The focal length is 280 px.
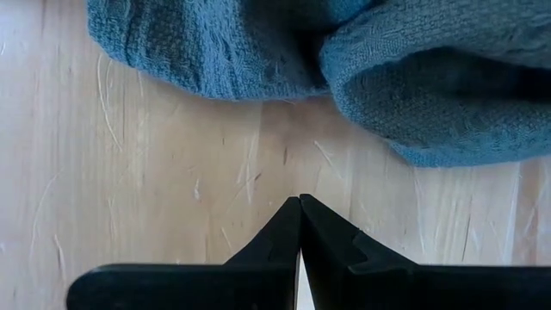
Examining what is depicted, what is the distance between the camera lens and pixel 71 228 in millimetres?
108

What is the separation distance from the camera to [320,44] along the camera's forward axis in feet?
0.33

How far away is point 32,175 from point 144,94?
5.2 cm

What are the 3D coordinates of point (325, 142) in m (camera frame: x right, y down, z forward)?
(0.021, -0.007, 0.122)

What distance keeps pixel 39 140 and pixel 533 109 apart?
0.620 ft

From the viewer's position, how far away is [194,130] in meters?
0.11

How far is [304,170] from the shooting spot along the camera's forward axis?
0.397ft

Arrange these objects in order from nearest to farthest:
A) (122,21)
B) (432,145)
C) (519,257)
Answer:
(122,21)
(432,145)
(519,257)

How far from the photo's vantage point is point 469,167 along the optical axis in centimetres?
13.3

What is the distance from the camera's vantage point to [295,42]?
10.0 cm

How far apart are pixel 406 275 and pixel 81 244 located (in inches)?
4.71

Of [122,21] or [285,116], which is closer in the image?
[122,21]

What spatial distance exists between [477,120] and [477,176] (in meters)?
0.04

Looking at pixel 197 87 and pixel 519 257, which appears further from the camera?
pixel 519 257

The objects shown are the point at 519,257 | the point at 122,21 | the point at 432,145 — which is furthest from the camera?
the point at 519,257

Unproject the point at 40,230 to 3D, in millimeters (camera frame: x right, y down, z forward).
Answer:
(-91, 28, 106)

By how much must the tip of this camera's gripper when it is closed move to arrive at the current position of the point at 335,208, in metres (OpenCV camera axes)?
(0.015, 0.004, 0.014)

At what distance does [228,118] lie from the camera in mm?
116

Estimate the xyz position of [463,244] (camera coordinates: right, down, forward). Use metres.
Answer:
(0.090, 0.042, 0.133)

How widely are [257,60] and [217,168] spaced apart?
47 mm

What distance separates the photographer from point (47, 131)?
10.6 cm

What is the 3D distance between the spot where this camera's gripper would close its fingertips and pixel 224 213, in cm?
3.3

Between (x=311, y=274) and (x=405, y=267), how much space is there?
54 mm

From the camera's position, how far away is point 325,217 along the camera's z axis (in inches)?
3.24

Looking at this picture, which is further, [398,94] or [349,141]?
[349,141]

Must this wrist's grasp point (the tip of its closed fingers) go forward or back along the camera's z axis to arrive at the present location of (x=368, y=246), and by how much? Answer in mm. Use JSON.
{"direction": "back", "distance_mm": 45}

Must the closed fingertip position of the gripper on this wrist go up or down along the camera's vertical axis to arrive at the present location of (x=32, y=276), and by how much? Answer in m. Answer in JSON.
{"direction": "down", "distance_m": 0.027}
